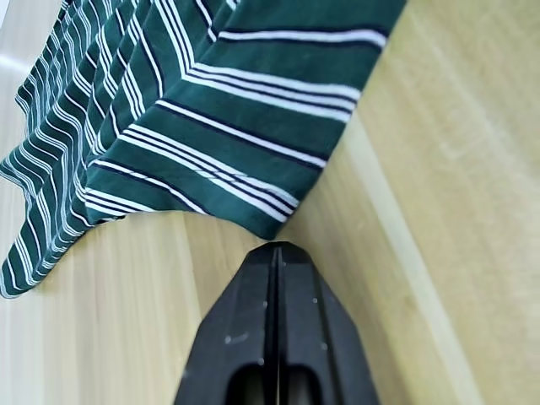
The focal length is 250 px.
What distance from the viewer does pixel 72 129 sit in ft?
0.70

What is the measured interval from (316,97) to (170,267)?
0.343ft

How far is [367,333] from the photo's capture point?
0.267 feet

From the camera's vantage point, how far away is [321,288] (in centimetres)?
6.9

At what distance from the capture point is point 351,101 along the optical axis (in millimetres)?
90

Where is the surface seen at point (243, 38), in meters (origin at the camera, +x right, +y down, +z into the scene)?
(-0.012, -0.073, 0.103)

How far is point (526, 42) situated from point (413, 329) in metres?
0.09

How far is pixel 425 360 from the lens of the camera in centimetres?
7.3

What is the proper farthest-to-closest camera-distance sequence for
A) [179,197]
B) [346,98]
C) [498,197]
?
[179,197]
[346,98]
[498,197]

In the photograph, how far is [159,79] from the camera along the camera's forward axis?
14.1 cm

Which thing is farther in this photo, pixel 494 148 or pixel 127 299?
pixel 127 299

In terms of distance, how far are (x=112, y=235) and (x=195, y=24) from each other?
0.13 metres

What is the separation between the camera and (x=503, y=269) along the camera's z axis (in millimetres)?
66

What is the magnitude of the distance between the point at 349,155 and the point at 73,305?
0.21 metres

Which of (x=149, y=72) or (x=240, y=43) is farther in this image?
(x=149, y=72)

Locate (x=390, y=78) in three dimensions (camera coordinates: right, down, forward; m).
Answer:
(0.039, -0.047, 0.086)

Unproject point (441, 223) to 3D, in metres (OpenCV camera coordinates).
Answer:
(0.049, 0.001, 0.074)

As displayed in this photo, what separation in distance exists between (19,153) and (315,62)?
0.29m

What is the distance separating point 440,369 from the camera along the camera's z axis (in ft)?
0.23

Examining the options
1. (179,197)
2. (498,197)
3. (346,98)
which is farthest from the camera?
(179,197)

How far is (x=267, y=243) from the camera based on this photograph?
3.67 inches

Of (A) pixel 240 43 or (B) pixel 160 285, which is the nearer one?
(A) pixel 240 43

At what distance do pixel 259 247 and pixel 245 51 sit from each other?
7.7cm
